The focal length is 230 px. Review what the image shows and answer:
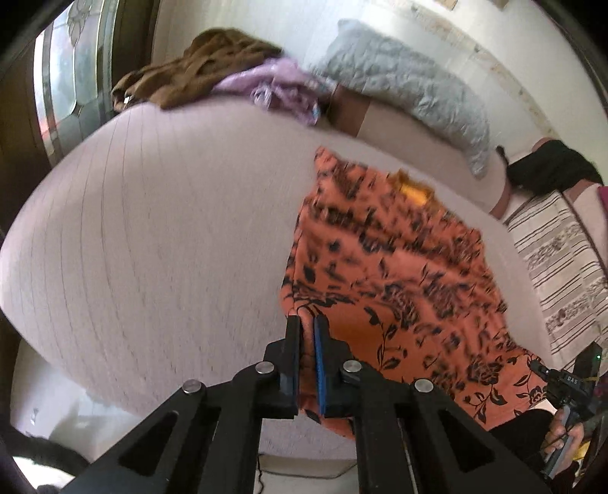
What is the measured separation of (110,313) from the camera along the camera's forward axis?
0.540 ft

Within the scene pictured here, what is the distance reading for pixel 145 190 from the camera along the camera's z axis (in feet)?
0.825

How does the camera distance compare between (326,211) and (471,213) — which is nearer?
(326,211)

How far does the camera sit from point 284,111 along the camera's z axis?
20.64 inches

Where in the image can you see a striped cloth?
(554, 251)

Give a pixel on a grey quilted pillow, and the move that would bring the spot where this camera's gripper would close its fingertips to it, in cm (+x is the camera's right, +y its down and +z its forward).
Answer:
(410, 86), offset (28.8, -49.7, 31.1)

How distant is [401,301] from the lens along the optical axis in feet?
0.895

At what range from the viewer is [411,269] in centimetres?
31.3

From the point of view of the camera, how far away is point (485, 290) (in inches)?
13.06

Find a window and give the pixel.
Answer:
[65,76]

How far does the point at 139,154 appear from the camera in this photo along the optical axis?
28.7 cm

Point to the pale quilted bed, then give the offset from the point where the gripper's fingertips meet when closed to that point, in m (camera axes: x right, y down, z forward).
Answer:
(152,227), offset (-0.175, -0.073, 0.098)

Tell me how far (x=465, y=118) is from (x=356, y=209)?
53.9cm

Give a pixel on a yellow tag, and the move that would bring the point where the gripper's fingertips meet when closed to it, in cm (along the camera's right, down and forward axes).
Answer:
(413, 191), offset (25.0, -18.9, 33.2)

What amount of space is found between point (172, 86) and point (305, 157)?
1.365 ft

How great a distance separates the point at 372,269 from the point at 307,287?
103 millimetres

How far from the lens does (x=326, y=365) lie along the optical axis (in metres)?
0.080

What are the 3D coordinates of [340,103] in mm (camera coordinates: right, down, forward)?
(112, -463, 566)

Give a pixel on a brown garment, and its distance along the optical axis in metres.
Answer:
(197,76), 0.415 metres

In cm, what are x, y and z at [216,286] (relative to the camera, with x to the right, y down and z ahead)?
(-8.6, 2.7, 21.9)

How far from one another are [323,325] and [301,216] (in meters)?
0.211

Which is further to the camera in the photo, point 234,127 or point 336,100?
point 336,100

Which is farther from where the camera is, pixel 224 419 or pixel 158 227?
pixel 158 227
